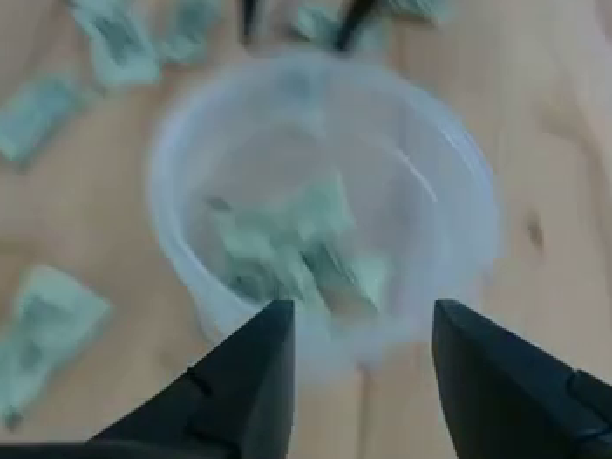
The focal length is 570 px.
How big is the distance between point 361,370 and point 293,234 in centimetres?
6.2

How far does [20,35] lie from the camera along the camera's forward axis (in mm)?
297

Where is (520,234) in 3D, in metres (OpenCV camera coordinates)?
(0.106, 0.003, 0.278)

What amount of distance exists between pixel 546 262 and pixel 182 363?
17.6cm

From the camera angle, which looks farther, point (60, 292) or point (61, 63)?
point (61, 63)

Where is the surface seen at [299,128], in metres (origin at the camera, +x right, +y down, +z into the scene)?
(-0.002, -0.037, 0.209)

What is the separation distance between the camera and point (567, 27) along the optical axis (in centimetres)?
37.2

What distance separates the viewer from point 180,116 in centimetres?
17.7

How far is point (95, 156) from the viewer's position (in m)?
0.27

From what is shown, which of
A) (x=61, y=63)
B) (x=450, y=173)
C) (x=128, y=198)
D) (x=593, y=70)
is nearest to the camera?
(x=450, y=173)

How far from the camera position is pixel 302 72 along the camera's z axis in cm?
19.7

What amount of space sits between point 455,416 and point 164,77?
9.88 inches

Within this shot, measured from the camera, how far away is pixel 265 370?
77mm

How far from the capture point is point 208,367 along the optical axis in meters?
0.08

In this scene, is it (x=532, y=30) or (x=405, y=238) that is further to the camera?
(x=532, y=30)

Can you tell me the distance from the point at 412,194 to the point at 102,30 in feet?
0.63

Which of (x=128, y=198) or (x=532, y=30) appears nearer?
(x=128, y=198)

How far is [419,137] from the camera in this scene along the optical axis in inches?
7.91

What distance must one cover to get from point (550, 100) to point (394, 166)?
171 mm

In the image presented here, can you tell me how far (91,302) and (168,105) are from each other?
11.1cm

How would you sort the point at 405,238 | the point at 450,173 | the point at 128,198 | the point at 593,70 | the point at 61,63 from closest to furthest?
the point at 450,173 → the point at 405,238 → the point at 128,198 → the point at 61,63 → the point at 593,70

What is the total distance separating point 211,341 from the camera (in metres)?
0.23

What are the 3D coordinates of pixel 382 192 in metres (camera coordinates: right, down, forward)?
(0.030, -0.014, 0.225)
